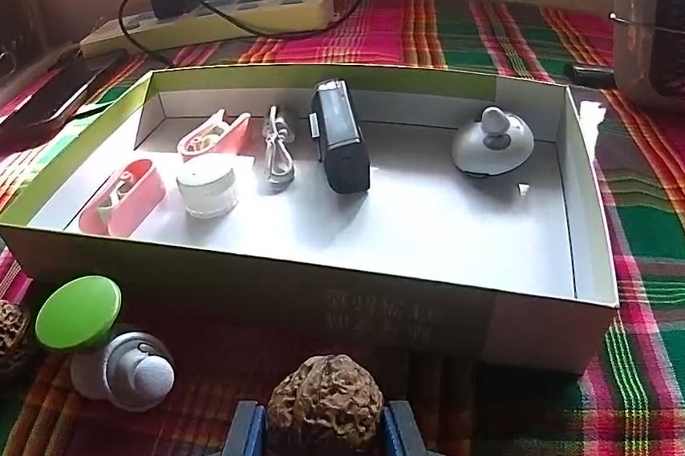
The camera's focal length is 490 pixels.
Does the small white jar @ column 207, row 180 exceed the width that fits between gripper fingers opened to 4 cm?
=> no
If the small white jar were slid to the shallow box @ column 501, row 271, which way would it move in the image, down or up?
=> down
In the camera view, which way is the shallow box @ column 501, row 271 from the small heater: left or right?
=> left
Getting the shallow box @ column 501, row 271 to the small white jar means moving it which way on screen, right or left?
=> left
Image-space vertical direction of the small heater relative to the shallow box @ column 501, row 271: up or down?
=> up
